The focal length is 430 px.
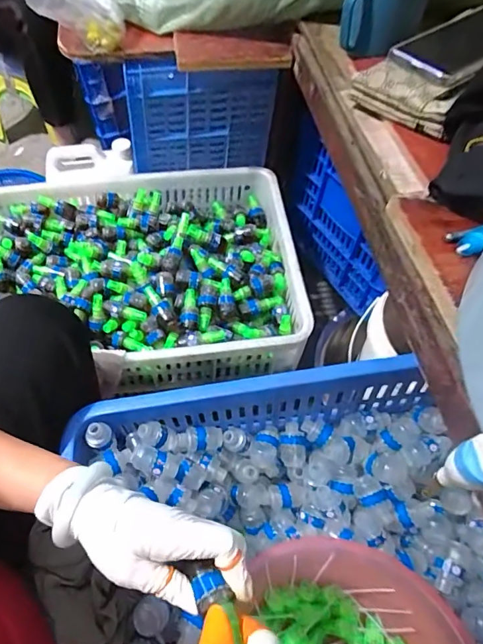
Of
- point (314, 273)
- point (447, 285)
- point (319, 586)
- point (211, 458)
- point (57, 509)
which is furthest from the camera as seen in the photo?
point (314, 273)

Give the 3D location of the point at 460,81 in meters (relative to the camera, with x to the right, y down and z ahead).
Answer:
(0.208, -0.230, 0.507)

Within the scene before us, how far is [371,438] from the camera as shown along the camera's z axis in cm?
55.7

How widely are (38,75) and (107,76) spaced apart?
197 millimetres

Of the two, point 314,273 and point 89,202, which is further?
point 314,273

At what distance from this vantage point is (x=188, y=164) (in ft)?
2.966

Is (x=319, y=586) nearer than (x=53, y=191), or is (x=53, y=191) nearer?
(x=319, y=586)

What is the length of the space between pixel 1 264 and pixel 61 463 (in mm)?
580

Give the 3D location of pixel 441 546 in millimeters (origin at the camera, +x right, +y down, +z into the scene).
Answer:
(222, 263, 502)

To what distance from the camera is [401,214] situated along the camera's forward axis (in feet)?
1.456

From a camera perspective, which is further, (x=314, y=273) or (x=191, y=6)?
(x=314, y=273)

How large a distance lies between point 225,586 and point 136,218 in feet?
2.277

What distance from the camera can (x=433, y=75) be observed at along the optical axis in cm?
50.4

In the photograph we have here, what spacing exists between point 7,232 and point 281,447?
70.0 centimetres

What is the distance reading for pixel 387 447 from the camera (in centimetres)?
56.0

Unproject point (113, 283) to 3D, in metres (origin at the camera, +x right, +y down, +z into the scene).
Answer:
(-0.224, -0.058, 0.711)

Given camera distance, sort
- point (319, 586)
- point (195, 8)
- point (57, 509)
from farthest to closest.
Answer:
point (195, 8), point (319, 586), point (57, 509)

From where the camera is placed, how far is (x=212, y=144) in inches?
35.26

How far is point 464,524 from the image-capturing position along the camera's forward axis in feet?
1.735

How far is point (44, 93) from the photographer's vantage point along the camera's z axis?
113.9 centimetres

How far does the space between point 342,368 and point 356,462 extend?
136mm

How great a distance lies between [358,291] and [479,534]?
522mm

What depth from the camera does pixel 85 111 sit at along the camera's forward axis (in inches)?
45.08
